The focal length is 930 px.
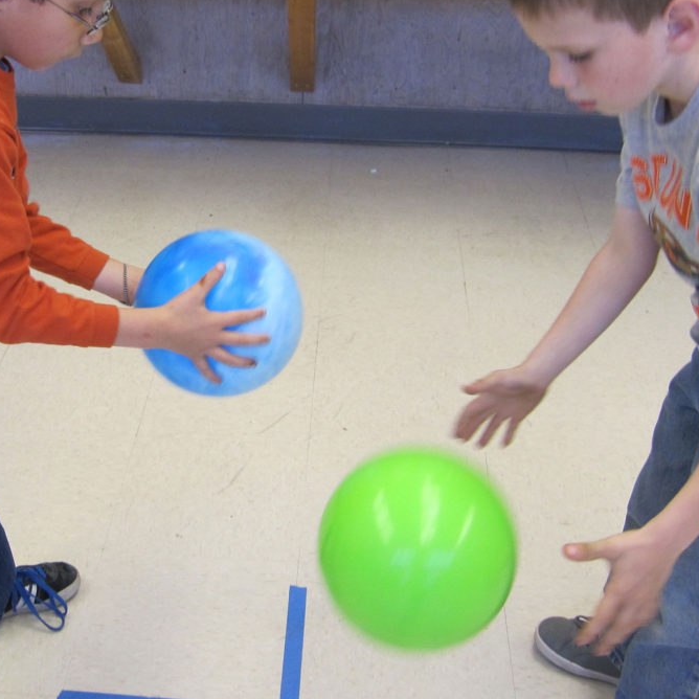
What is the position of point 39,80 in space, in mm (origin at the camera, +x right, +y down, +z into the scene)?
(-1181, -1025, 3467)

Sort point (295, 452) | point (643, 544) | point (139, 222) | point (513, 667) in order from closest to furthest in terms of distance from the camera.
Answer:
point (643, 544) < point (513, 667) < point (295, 452) < point (139, 222)

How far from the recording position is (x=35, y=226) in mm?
1418

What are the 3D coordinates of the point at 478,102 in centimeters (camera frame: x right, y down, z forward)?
(49, -94, 350)

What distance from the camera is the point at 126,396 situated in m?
2.31

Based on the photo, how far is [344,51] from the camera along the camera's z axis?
3.41m

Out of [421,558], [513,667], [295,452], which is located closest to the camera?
[421,558]

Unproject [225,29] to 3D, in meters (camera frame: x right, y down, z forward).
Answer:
(-0.46, -1.18, 3.37)

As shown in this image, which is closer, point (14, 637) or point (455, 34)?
point (14, 637)

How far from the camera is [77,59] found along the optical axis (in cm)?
335

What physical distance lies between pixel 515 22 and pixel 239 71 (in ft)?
3.39

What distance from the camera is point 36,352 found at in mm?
2434

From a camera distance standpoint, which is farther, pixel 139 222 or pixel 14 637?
pixel 139 222

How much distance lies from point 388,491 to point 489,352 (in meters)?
1.25

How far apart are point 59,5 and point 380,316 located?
5.14 feet

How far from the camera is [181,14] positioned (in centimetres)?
335

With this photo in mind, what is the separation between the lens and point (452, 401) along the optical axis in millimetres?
2346

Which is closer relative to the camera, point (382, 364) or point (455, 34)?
point (382, 364)

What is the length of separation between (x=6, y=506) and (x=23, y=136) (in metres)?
1.91

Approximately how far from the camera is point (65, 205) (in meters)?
3.06

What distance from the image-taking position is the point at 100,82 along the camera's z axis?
3465 millimetres

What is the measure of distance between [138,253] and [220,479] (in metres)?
1.01

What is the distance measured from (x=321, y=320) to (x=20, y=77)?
1727 mm
